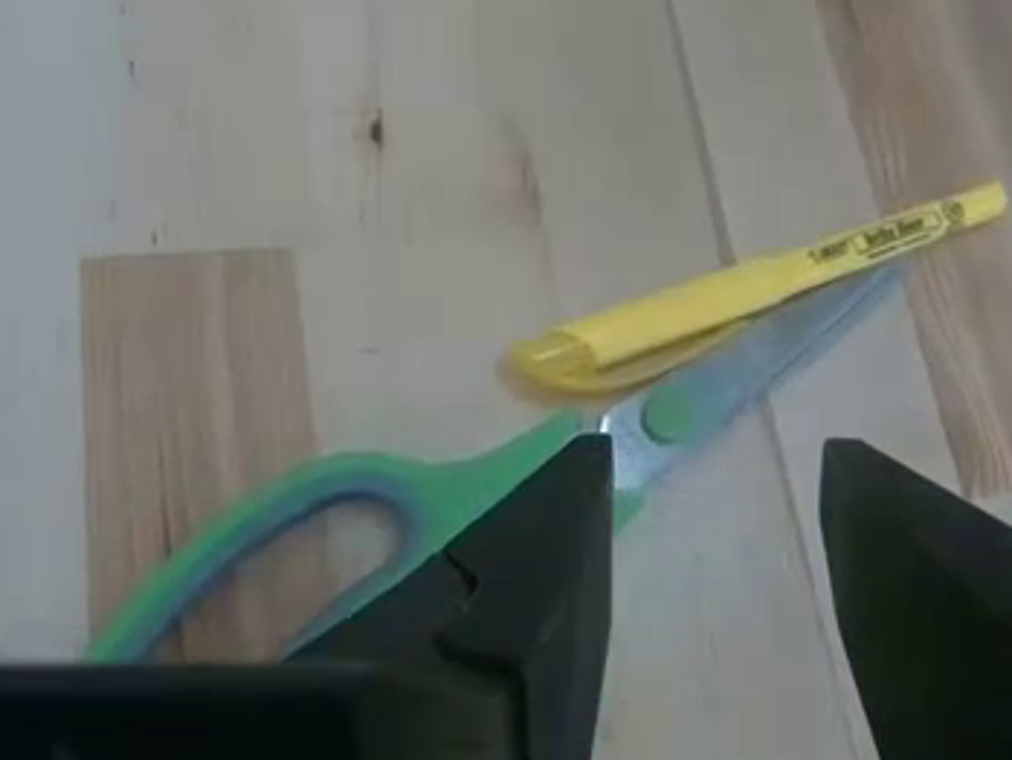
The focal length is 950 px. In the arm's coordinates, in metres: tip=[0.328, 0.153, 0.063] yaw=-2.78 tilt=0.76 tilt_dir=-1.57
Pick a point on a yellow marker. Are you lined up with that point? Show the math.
Yellow marker: at (761, 288)
Where the gripper would land if it went straight down: (551, 545)
Error right in the picture: about 0.045 m
Error up in the picture: about 0.057 m
Picture right, in the arm's axes = (cos(yaw), sin(yaw)) = (cos(-2.78), sin(-2.78)) = (-0.935, -0.354)
Picture up, in the arm's axes = (-sin(yaw), cos(yaw)) = (0.354, -0.935)
Move = error right * picture right + error up * picture up = 0.045 * (-0.935, -0.354) + 0.057 * (0.354, -0.935) = (-0.022, -0.069) m
Target = tip + move = (0.328, 0.153) + (-0.022, -0.069) = (0.306, 0.084) m
Length of the move = sqrt((-0.022)^2 + (-0.069)^2) = 0.072 m
Lined up (within 0.02 m)? 0.072 >= 0.02, so no
